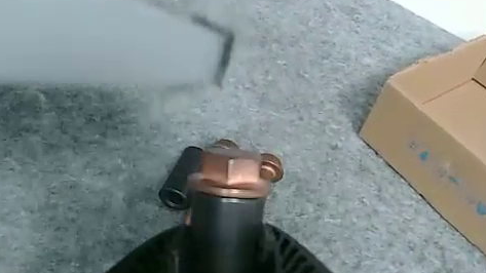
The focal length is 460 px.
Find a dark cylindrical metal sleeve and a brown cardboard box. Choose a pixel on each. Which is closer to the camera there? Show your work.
Dark cylindrical metal sleeve: at (173, 194), depth ~ 24.4 cm
Brown cardboard box: at (468, 122), depth ~ 34.8 cm
Compare the depths: 24.4 < 34.8
Closer to the camera: dark cylindrical metal sleeve
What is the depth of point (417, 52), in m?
0.405
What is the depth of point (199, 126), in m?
0.294
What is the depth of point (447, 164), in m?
0.266
